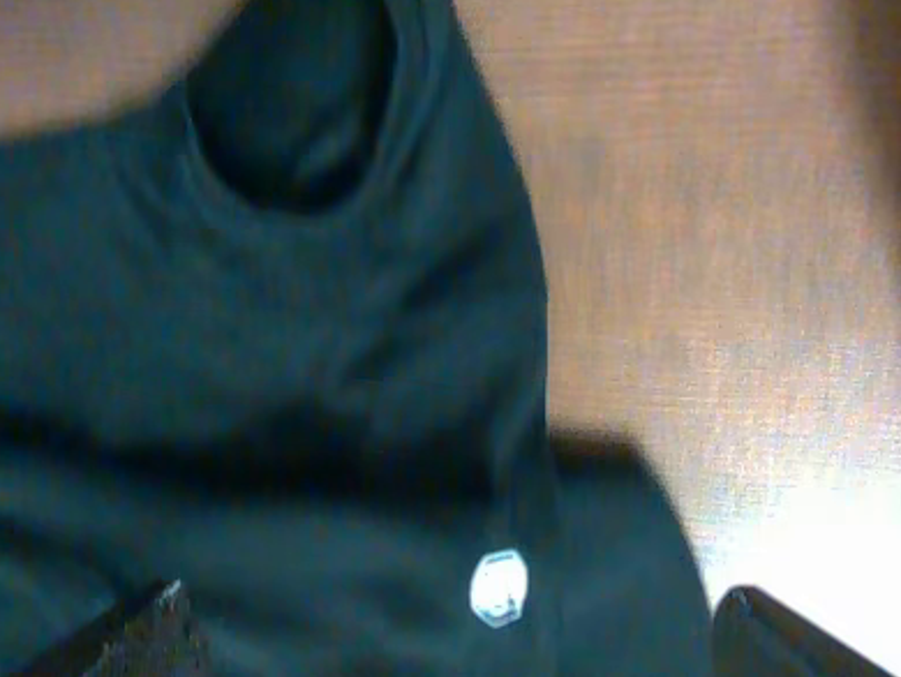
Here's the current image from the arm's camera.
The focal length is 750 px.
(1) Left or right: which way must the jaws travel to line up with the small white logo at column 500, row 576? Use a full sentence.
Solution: To bring the tool in line with the small white logo at column 500, row 576, nudge it right.
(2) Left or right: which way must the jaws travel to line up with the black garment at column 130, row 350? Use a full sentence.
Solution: To bring the tool in line with the black garment at column 130, row 350, nudge it left.
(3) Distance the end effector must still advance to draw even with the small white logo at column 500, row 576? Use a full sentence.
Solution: Looking down the gripper's axis, the fingertips are behind the small white logo at column 500, row 576 by 6.0 inches.
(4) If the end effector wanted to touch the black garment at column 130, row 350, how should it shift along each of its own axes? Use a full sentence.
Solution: You'd move 5.4 inches to the left, 2.4 inches down and 8.4 inches forward.
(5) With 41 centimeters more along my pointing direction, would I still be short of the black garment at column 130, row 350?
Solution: Nope.
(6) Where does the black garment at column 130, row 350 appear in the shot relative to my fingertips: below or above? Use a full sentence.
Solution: The black garment at column 130, row 350 appears above the fingertips in the shot.
